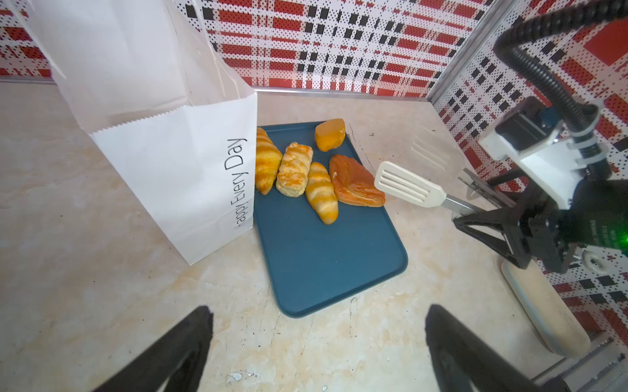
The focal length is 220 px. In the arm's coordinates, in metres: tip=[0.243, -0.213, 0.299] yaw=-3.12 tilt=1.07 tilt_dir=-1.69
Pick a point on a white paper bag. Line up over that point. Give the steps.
White paper bag: at (184, 86)
Where the gripper would land: (268, 343)
Gap right in the picture ≈ -0.178 m
Gap up in the picture ≈ 0.321 m
Picture right, in the arm's axes = (cos(yaw), sin(yaw)) = (cos(-3.12), sin(-3.12)) = (-1.000, -0.022)
Picture up, in the arm's axes = (-sin(yaw), cos(yaw)) = (0.022, -1.000)
Move = gap right × picture right + gap up × picture up = -0.178 × (-1.000, -0.022) + 0.321 × (0.022, -1.000) = (0.185, -0.317) m
New position = tip + move = (0.243, -0.213) + (0.185, -0.317) = (0.428, -0.530) m
Length of the move = √(0.185² + (-0.317)²) = 0.367 m
Lined up to begin with (within 0.02 m)? 0.367 ≥ 0.02, so no
